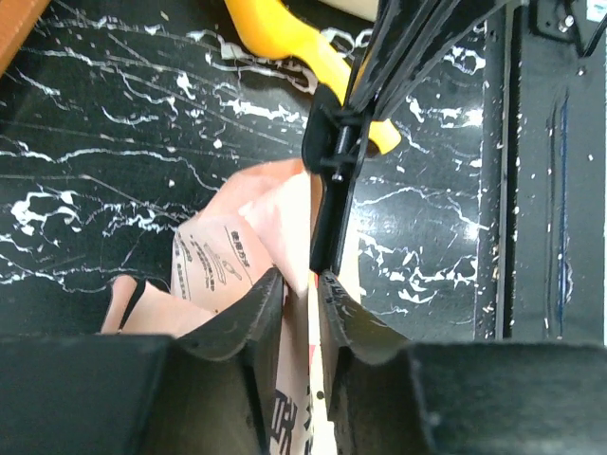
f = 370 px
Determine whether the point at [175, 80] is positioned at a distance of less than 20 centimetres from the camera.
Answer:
No.
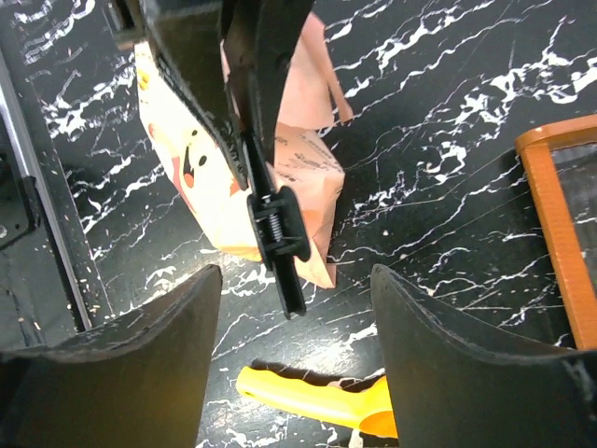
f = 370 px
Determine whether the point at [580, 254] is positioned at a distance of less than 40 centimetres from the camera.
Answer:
Yes.
